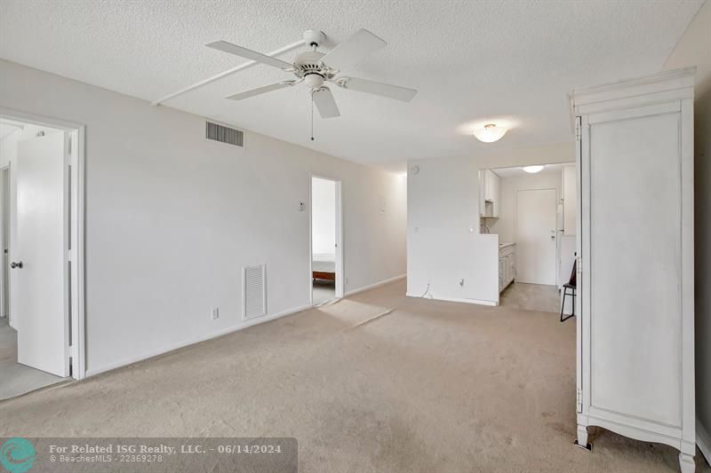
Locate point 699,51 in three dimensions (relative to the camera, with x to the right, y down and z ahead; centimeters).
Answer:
(193, -104, 181)

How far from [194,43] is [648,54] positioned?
3.07m

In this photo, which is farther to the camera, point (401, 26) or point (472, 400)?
point (472, 400)

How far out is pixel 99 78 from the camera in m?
2.60

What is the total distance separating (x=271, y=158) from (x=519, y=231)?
552 cm

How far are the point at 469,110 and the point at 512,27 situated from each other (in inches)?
54.9

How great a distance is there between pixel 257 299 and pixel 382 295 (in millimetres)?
2477

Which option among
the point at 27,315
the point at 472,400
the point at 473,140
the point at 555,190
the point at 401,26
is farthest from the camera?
the point at 555,190

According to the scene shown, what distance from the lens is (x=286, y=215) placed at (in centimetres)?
460

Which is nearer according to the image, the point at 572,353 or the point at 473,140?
the point at 572,353

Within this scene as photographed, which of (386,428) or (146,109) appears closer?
(386,428)

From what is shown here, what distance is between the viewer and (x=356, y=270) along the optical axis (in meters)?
6.07

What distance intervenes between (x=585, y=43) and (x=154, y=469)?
3567mm

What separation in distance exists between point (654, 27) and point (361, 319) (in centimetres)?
380

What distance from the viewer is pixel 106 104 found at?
281 cm

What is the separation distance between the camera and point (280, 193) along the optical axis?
14.8ft

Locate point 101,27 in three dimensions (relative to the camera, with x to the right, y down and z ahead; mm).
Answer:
(-1517, -1249, 1938)

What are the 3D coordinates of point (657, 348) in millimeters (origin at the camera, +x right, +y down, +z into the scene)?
(1565, 581, 1681)

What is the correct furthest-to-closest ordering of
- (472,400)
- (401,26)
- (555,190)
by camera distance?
(555,190) → (472,400) → (401,26)

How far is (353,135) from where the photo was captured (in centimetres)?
425

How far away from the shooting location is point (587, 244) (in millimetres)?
1828

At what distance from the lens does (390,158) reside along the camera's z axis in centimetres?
570

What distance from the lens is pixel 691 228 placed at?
1591 millimetres
